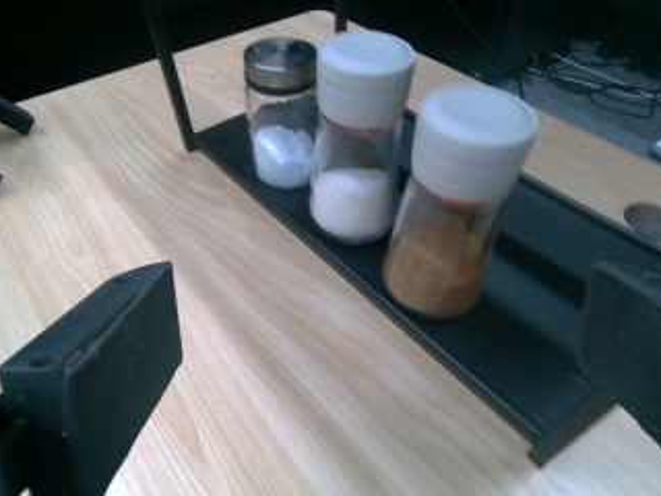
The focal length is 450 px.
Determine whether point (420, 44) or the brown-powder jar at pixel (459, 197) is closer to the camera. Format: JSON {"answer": "brown-powder jar at pixel (459, 197)"}
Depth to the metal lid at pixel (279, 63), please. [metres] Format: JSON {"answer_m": 0.317}
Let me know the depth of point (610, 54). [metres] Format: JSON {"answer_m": 2.315}
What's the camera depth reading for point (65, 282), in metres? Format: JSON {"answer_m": 0.337}
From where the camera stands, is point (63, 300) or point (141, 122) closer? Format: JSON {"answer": "point (63, 300)"}
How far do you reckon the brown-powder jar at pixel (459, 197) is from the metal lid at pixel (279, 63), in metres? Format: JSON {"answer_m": 0.172}
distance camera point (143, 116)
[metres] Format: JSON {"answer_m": 0.493}
